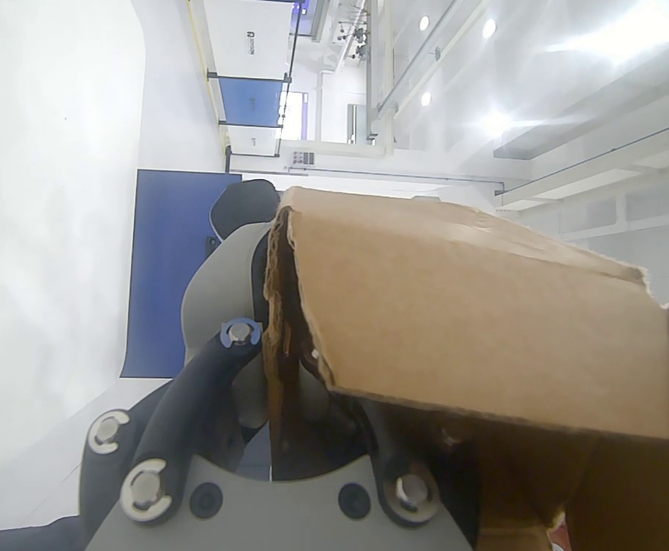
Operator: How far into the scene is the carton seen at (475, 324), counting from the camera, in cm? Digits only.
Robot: 7.4
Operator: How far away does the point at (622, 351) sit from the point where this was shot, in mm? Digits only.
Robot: 76
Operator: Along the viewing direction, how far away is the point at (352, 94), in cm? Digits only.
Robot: 636.9
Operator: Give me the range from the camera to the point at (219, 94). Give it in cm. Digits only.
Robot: 439.1
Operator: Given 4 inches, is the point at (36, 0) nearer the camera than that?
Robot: no
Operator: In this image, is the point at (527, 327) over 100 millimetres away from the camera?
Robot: no
